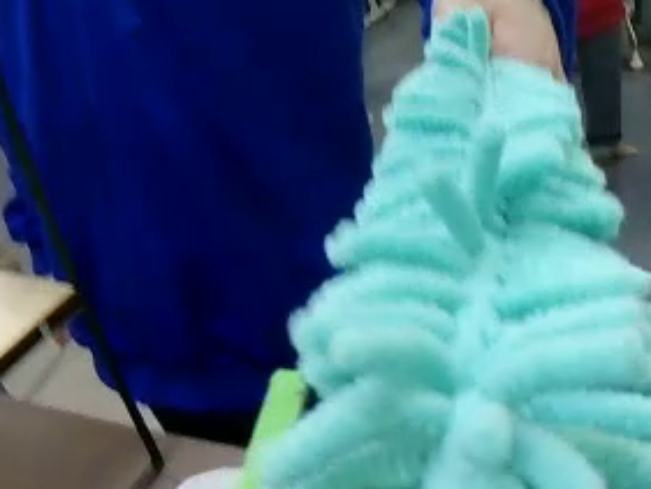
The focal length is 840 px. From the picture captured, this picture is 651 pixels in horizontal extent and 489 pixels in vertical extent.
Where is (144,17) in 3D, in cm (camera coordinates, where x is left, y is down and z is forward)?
(14.6, -17.5, 63.2)

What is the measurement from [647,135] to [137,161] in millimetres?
2338

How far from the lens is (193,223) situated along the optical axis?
71.5 cm

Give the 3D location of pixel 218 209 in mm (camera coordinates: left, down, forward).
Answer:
(91, -29, 708)

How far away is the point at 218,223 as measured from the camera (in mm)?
714

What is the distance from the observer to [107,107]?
0.677 m

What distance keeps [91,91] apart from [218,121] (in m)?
0.114

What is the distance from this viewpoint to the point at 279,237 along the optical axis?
0.728m

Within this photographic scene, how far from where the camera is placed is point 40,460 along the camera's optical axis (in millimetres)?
638

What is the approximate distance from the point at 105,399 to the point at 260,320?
5.262 ft

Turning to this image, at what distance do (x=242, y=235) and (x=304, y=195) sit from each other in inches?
2.52

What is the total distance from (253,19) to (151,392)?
1.293 ft

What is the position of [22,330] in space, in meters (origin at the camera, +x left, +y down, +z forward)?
(0.188, 0.055, 0.493)

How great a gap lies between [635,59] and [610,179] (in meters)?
0.820

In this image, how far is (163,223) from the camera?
0.719m

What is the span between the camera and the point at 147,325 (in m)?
0.781

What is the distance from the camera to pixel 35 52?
26.80 inches

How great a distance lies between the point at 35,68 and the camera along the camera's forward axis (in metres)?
0.688
